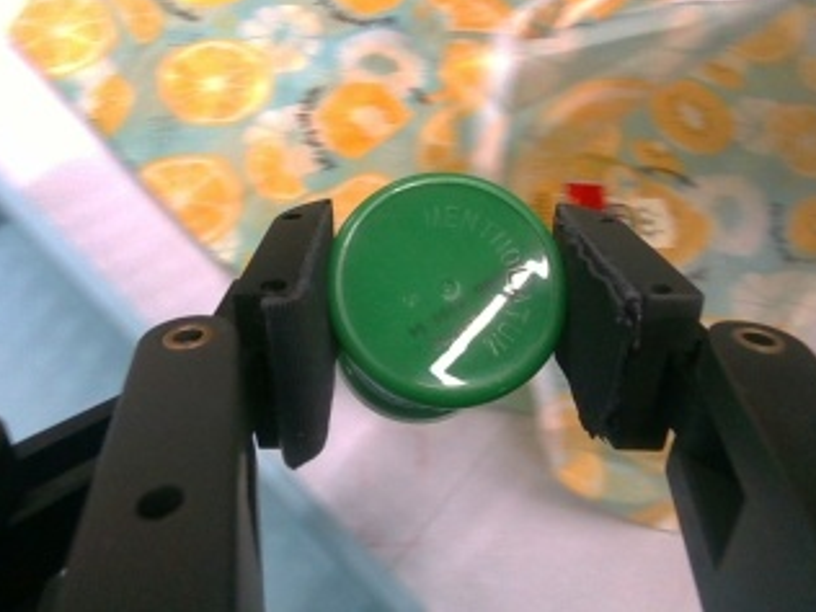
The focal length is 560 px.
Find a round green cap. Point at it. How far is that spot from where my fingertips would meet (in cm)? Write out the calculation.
Where the fingertips would meet: pixel (430, 278), depth ≈ 10.8 cm
Round green cap: pixel (445, 295), depth ≈ 8.5 cm
Ahead = object depth - fingertip depth = 8.5 - 10.8 = -2.3 cm
Right of the fingertips ≈ 0.1 cm
Down from the fingertips ≈ 0.4 cm
Distance = √(ahead² + right² + down²) = √((-2.3)² + 0.1² + 0.4²) = 2.3 cm
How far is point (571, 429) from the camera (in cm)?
22.5
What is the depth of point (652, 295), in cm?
7.2
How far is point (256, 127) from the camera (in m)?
0.26
